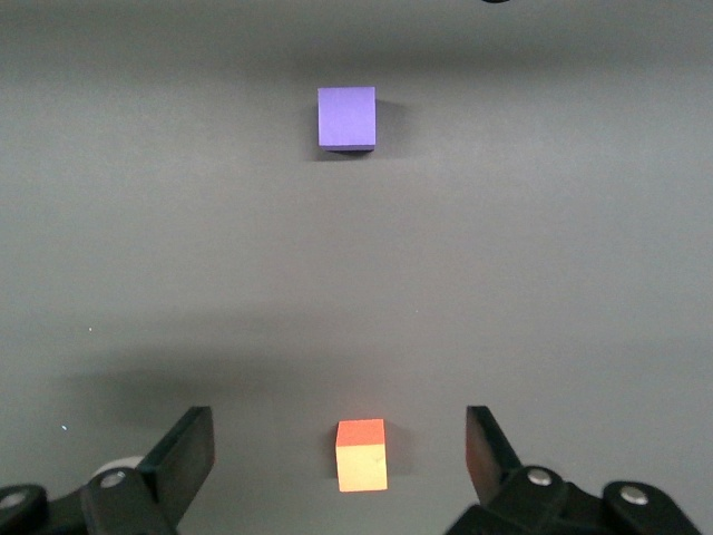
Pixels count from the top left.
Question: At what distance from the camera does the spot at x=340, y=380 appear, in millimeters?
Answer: 572 mm.

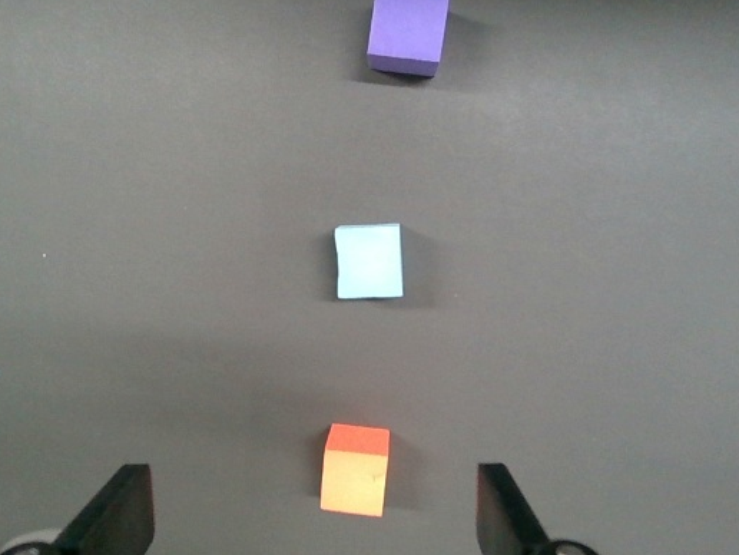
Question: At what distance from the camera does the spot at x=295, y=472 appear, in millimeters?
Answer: 587 mm.

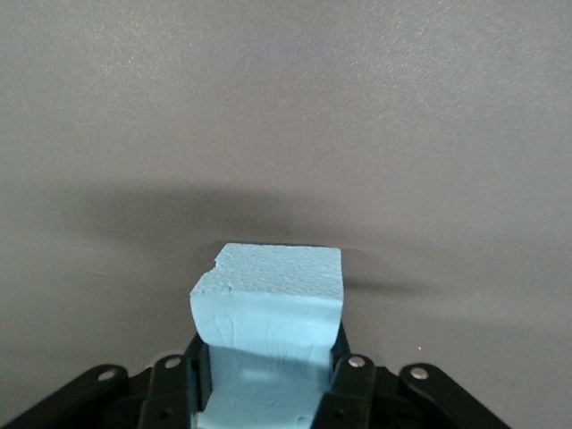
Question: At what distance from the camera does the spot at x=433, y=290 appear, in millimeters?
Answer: 198 mm.

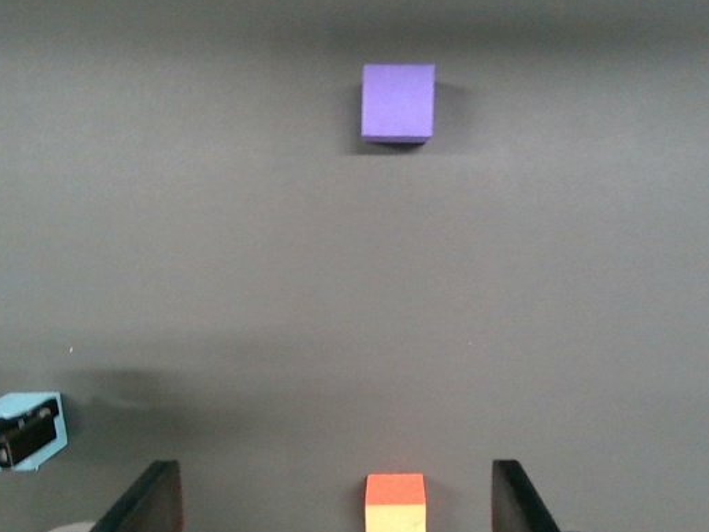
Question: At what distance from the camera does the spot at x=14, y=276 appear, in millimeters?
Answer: 568 mm.

